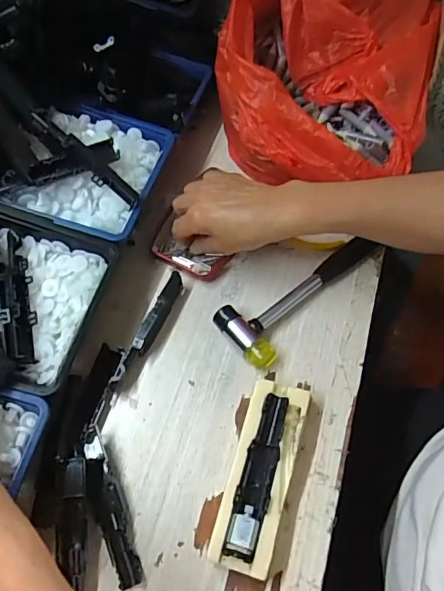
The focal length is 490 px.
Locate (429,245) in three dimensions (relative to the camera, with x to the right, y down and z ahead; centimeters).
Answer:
(17.2, -4.1, 40.3)

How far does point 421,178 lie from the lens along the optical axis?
1.295ft

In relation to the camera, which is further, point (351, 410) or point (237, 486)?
point (351, 410)

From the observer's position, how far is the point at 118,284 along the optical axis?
472 millimetres

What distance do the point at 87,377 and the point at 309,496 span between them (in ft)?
0.68

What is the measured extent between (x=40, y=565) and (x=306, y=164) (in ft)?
1.25

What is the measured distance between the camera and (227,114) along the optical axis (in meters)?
0.50

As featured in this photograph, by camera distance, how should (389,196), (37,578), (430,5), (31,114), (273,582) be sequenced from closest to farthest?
(37,578), (273,582), (389,196), (31,114), (430,5)

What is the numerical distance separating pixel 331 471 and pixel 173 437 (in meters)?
0.13

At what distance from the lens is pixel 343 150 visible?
43.7 centimetres

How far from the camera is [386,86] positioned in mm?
461

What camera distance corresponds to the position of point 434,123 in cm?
60.4

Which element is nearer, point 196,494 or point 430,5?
point 196,494

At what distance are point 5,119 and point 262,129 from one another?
0.23 meters

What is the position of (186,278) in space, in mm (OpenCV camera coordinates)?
(-34, -17, 467)

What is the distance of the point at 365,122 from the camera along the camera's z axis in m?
0.48

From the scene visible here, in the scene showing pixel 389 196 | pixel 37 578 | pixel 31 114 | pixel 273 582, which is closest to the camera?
pixel 37 578

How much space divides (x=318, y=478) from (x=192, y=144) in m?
0.38

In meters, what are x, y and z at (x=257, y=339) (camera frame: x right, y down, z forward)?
(0.030, 0.038, 0.417)

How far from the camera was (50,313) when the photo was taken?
0.42 metres

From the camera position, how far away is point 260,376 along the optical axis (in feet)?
1.38

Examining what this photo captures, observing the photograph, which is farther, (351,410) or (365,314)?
(365,314)

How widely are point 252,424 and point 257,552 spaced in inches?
3.50
